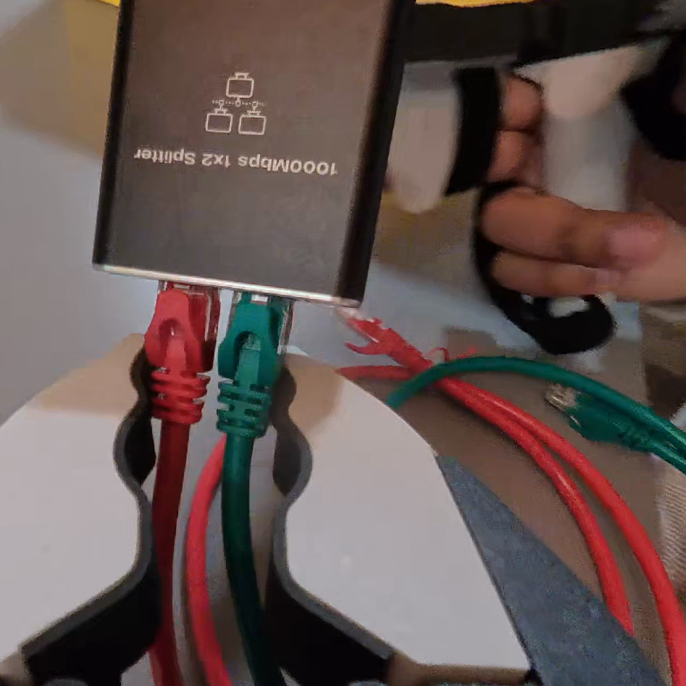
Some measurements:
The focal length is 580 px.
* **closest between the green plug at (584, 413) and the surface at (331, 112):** surface at (331, 112)
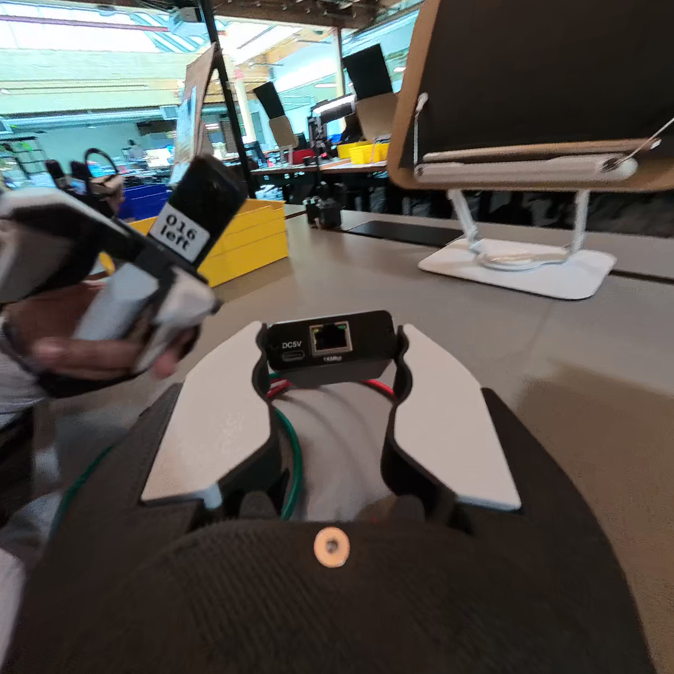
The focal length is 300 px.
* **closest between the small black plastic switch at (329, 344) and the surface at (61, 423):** small black plastic switch at (329, 344)
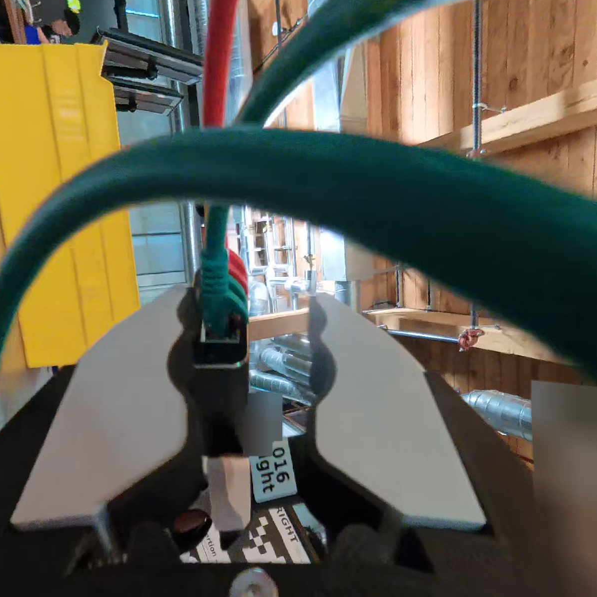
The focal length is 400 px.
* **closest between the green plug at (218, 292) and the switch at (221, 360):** green plug
